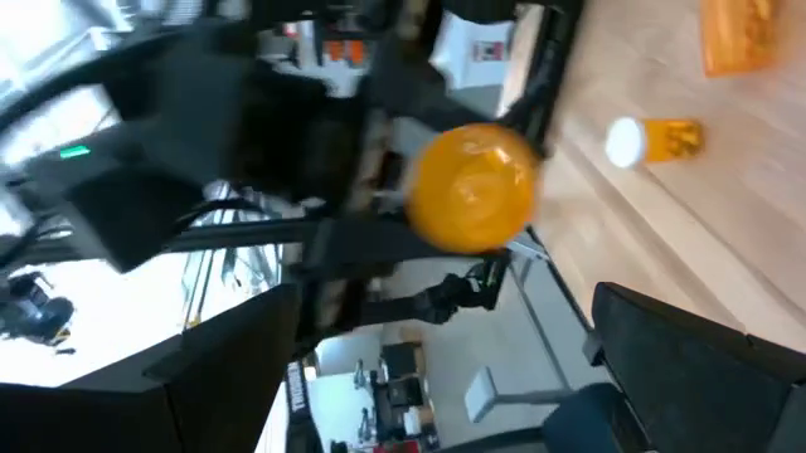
What is the distance between the camera and the translucent orange medicine bottle at 737,25?
A) 294 mm
B) 552 mm

A) 294 mm

Looking at the white cap at 625,146, how wide is it?
A) 5 mm
B) 37 mm
C) 19 mm
D) 10 mm

B) 37 mm

Where along the depth axis is the white cap at 625,146, counting from the camera?
A) 366 mm
B) 573 mm
C) 896 mm

A) 366 mm

